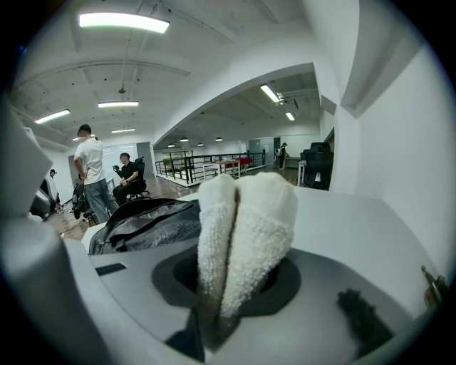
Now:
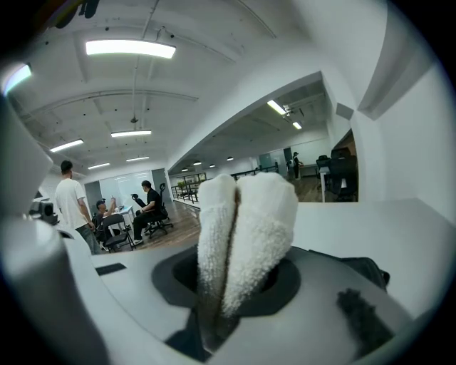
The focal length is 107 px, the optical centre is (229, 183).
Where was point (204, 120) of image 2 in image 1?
[192, 96]
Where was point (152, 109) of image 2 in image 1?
[142, 80]
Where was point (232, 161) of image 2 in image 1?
[221, 142]
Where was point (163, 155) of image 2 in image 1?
[149, 128]
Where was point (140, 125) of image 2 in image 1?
[128, 96]
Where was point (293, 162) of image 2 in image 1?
[280, 151]
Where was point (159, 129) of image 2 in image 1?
[147, 101]
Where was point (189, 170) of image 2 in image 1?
[176, 146]
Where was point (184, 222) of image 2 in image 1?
[163, 196]
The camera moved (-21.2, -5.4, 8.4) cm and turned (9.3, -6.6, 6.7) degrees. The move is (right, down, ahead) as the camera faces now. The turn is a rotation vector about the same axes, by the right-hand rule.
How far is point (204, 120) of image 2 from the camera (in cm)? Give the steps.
Match in image 1: (192, 96)
Lens distortion: too large to triangulate
Depth ≈ 261.3 cm
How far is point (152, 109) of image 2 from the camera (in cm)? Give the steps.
Match in image 1: (142, 80)
Lens distortion: too large to triangulate
Depth ≈ 261.0 cm
